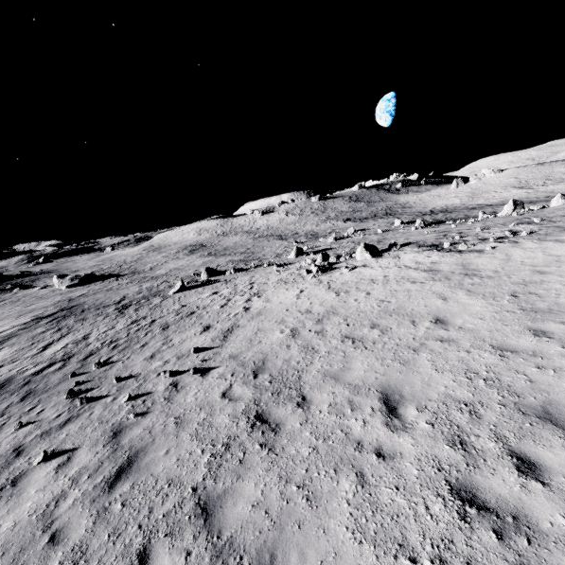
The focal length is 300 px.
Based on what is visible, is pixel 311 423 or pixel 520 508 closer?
pixel 520 508

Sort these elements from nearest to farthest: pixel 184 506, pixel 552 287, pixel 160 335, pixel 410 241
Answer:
pixel 184 506 < pixel 552 287 < pixel 160 335 < pixel 410 241

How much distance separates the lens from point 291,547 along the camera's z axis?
4154 mm

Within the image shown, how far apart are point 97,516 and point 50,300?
1746 inches

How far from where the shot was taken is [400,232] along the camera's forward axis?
3814cm

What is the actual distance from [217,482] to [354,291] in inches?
413

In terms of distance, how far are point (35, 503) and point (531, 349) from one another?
11000mm

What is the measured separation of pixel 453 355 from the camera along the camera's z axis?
7.43m

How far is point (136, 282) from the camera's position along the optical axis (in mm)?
41240

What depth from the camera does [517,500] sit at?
4065 mm

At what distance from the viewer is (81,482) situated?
6.27m

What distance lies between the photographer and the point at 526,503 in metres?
4.00

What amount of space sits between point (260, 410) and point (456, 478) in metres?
4.16

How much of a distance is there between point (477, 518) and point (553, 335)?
204 inches

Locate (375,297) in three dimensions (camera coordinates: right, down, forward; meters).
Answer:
(3.86, 0.64, 12.73)

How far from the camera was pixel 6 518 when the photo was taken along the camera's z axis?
5.78 metres

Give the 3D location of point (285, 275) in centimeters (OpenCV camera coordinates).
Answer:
(20, -52, 2420)

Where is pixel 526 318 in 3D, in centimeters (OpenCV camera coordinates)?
(637, 94, 806)

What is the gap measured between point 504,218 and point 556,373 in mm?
21786

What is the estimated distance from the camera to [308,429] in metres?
6.30

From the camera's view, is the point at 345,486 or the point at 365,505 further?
the point at 345,486

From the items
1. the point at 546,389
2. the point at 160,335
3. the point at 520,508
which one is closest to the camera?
the point at 520,508

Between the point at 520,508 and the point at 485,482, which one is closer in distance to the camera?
the point at 520,508
